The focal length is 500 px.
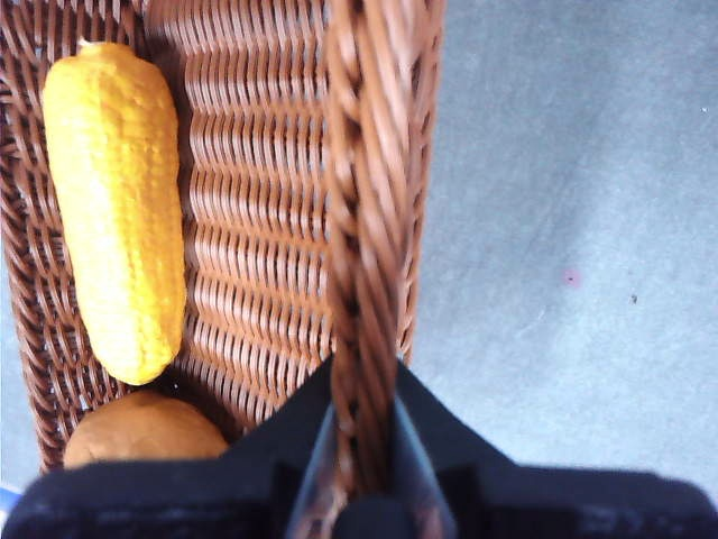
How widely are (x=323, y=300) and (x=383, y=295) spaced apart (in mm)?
75

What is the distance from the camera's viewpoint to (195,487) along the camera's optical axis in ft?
0.179

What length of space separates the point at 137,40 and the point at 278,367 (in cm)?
14.7

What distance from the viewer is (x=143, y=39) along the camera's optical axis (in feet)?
0.695

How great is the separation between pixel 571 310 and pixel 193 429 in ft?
0.741

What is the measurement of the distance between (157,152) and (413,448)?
6.15 inches

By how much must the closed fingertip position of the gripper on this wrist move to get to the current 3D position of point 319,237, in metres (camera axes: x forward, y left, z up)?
(0.036, 0.016, 0.036)

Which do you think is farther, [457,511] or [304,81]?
[304,81]

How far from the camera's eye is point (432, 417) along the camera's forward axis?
95 mm

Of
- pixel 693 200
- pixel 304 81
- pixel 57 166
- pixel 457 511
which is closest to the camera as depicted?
pixel 457 511

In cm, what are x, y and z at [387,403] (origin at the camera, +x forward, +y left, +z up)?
(10.5, -0.4, -2.8)

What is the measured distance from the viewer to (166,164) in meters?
0.198

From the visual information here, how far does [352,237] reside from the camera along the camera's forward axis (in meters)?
0.099

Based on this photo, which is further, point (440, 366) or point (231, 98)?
point (440, 366)

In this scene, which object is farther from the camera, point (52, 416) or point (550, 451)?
point (550, 451)

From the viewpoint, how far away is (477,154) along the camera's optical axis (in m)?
0.309

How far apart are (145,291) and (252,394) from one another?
5.9 centimetres

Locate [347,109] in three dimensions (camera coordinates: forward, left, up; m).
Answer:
(0.096, 0.004, 0.030)

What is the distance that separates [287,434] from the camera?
0.088m

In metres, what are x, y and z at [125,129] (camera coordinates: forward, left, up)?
(0.184, 0.088, 0.050)

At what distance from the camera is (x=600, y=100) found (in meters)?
0.296

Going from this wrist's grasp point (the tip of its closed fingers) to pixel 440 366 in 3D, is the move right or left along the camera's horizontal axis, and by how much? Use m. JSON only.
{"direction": "right", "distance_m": 0.047}

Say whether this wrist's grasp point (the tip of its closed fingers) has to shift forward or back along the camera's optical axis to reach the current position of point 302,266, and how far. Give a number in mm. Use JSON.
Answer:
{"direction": "forward", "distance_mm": 43}

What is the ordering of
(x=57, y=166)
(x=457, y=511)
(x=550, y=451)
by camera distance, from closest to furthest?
(x=457, y=511) < (x=57, y=166) < (x=550, y=451)

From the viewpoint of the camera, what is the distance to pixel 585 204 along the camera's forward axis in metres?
0.304

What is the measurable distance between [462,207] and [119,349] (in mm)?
206

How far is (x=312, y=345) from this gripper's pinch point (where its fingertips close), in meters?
0.048
